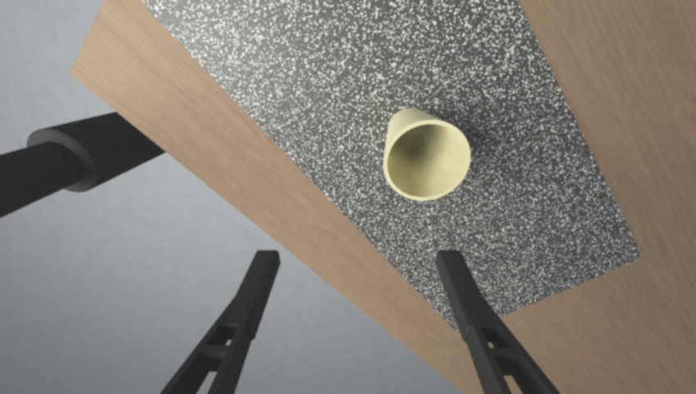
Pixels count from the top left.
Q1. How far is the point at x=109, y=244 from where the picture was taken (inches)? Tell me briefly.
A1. The camera sees the point at x=109, y=244 at a depth of 57.8 inches.

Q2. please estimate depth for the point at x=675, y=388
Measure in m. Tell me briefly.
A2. The z-distance from the camera to the point at x=675, y=388 is 0.527 meters.

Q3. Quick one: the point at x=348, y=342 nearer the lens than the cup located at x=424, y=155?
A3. No

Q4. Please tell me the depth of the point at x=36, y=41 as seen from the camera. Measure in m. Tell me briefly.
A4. The distance between the lens and the point at x=36, y=41 is 1.025 meters.

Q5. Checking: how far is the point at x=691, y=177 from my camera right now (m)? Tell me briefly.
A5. In camera coordinates, the point at x=691, y=177 has a depth of 0.338 meters.

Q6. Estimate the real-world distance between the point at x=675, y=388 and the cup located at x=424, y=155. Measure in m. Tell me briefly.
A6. Straight-line distance, the point at x=675, y=388 to the cup located at x=424, y=155: 0.714 meters.

